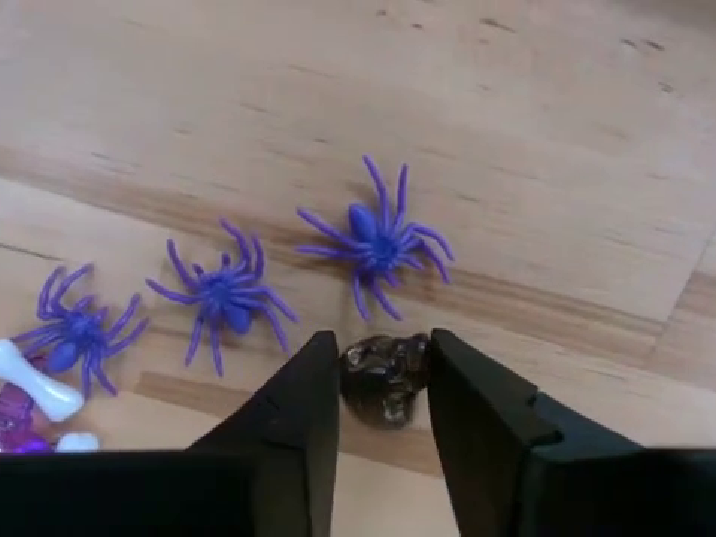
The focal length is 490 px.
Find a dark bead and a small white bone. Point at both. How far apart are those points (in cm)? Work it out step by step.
Dark bead: pixel (384, 363), depth ≈ 11.1 cm
Small white bone: pixel (2, 363), depth ≈ 11.1 cm
Gap across the image ≈ 8.9 cm
Depth gap = 11.1 - 11.1 = 0.0 cm
Distance = √(gap across the image² + depth gap²) = √(8.9² + 0.0²) = 8.9 cm
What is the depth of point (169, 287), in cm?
11.2
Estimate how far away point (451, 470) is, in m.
0.09
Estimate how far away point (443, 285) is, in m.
0.11
